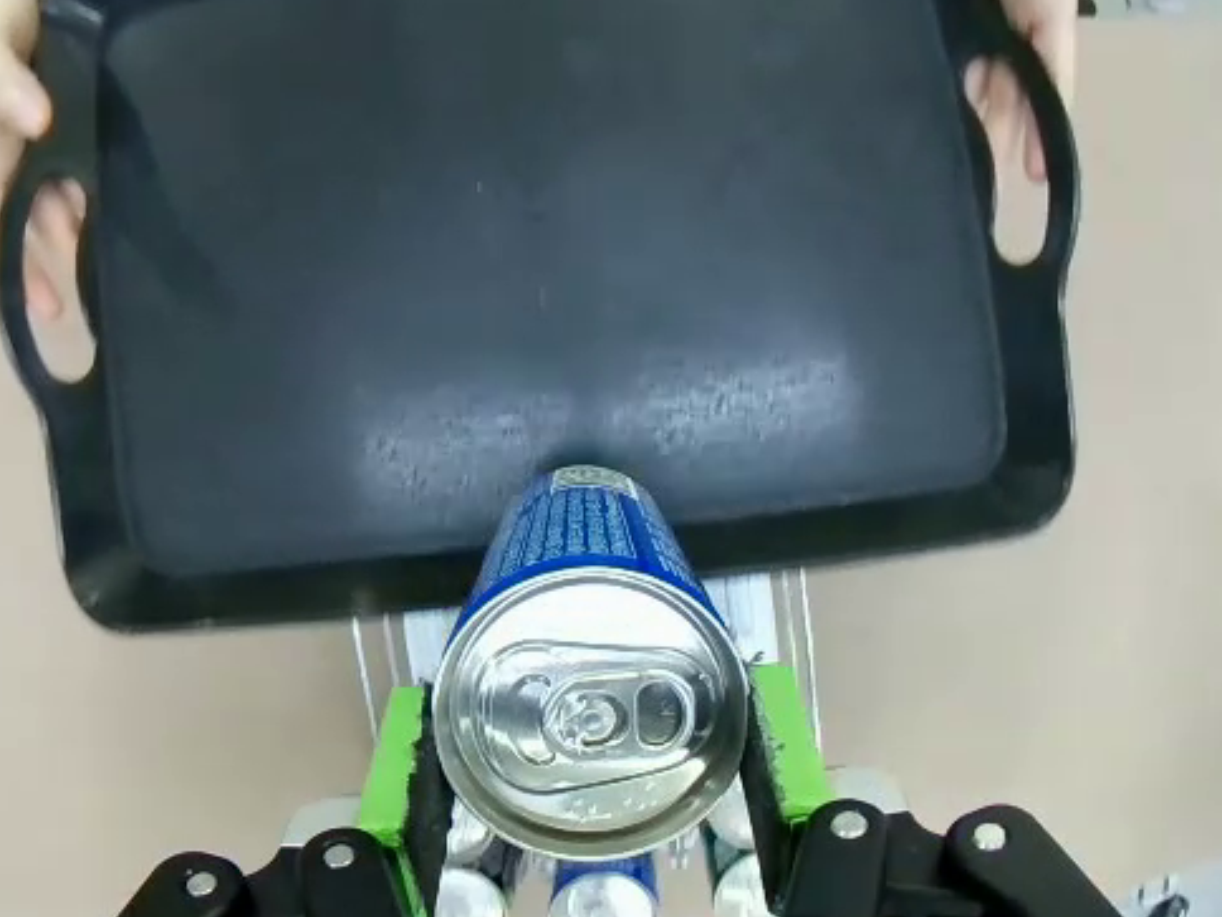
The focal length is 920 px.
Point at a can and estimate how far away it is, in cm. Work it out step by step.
Location: (592, 678)
Opposite edges: (441, 750), (707, 601)
Apparent size = √((707 - 441)² + (750 - 601)²) = 305 px
Actual size ≈ 4.6 cm
Depth = focal length · actual size / apparent size = 920 · 4.6 / 305 = 13.9 cm
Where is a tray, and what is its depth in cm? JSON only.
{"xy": [491, 173], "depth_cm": 33.2}
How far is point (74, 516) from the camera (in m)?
0.333
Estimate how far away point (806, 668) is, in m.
0.514
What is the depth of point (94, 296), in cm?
35.0
